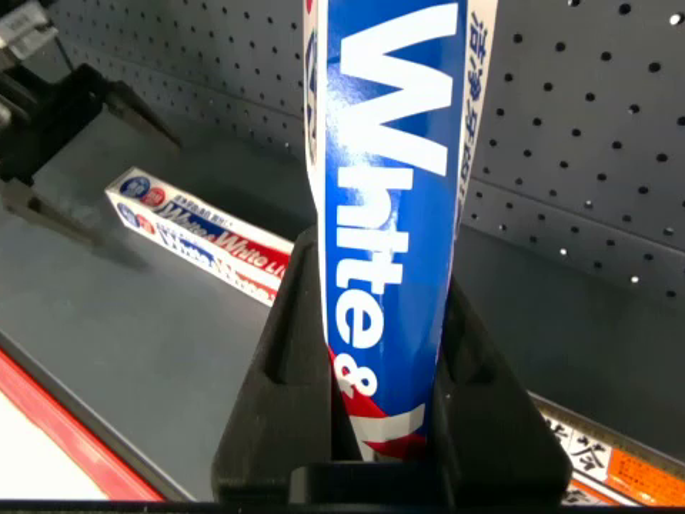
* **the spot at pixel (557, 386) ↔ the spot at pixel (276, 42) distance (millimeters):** 321
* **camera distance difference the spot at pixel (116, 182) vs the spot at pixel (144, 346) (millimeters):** 56
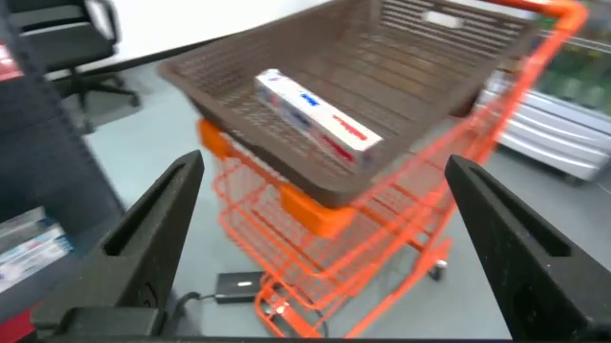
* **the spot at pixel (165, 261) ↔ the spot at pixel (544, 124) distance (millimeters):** 1542
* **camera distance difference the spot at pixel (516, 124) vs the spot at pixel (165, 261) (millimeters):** 1234
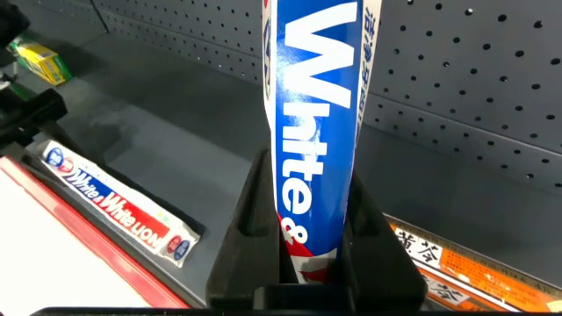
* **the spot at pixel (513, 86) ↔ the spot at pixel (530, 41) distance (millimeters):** 40
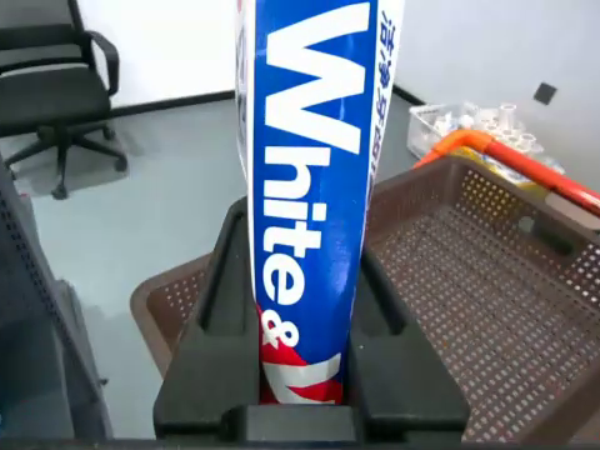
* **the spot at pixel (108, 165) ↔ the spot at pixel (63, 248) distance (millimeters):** 536
